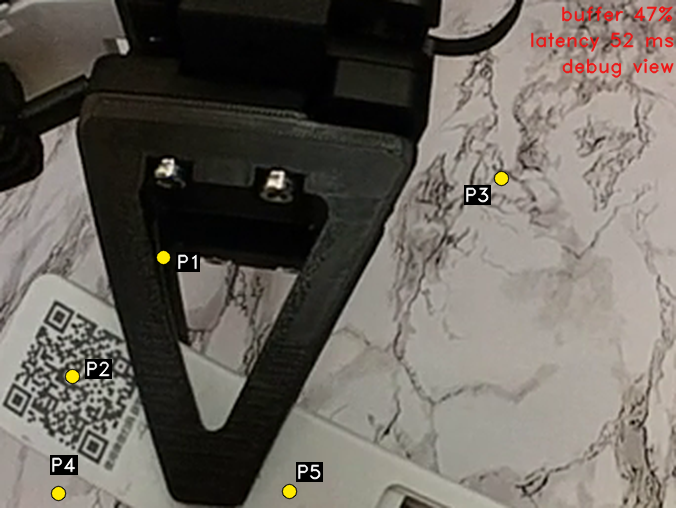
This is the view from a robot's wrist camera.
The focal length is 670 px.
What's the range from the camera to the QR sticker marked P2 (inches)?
Depth: 5.1 in.
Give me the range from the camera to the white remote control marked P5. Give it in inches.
It's 5.1 in away.
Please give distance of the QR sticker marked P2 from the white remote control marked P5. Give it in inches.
I get 2.0 in.
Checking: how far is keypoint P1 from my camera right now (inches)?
Keypoint P1 sits about 5.3 in away.
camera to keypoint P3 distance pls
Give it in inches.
Somewhere near 13.9 in.
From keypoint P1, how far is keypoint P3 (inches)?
Best guess: 10.0 in.
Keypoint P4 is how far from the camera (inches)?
Its depth is about 12.7 in.
